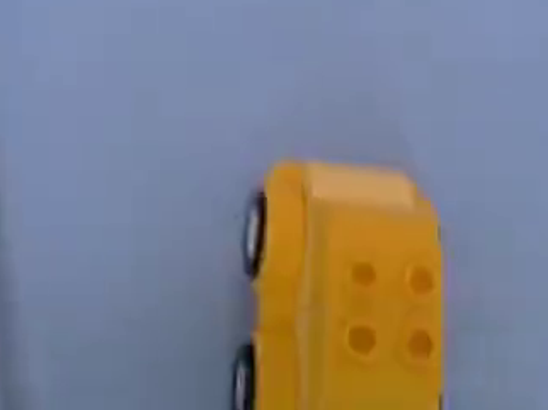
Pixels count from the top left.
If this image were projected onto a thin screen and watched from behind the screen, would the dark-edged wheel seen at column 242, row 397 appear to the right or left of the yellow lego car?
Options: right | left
right

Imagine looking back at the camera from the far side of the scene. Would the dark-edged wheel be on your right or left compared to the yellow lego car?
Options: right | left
right

